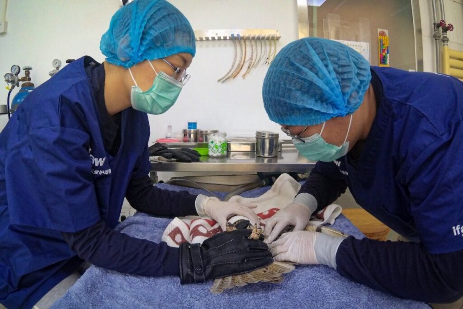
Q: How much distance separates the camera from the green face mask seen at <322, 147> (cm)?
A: 79.0 cm
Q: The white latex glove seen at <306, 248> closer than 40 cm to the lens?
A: no
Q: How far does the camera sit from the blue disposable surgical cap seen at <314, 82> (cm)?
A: 70.3 cm
